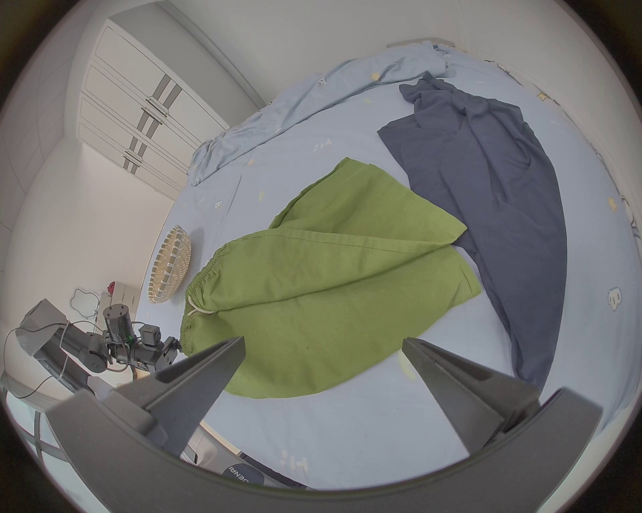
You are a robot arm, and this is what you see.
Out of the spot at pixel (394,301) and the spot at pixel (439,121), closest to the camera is the spot at pixel (394,301).
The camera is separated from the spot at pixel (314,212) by 29.8 centimetres.
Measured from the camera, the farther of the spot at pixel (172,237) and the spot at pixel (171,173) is the spot at pixel (171,173).
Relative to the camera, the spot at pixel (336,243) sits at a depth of 23.9 centimetres.
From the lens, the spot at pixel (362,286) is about 21.5 centimetres away.
